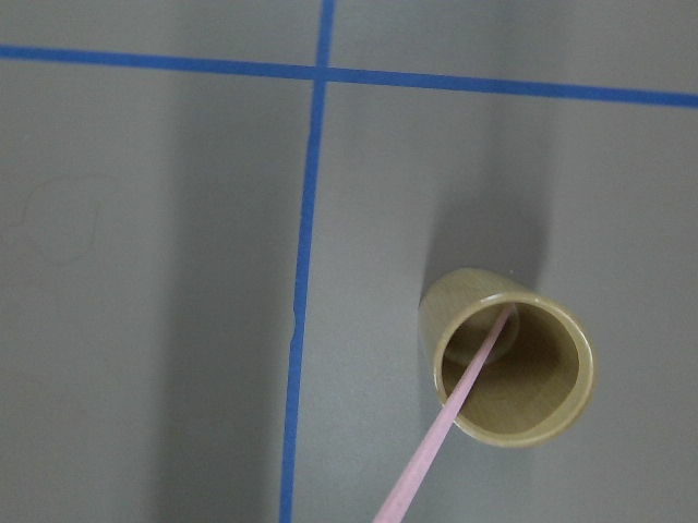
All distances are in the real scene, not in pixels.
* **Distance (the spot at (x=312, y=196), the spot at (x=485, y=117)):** 6 inches
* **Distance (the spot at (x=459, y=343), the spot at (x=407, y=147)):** 6 inches
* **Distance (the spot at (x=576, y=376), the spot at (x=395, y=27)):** 11 inches
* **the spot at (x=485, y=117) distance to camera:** 15 inches
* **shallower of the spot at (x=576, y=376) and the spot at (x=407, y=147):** The spot at (x=576, y=376)
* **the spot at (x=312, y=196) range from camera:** 15 inches
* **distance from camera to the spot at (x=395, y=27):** 15 inches
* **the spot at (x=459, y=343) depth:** 15 inches
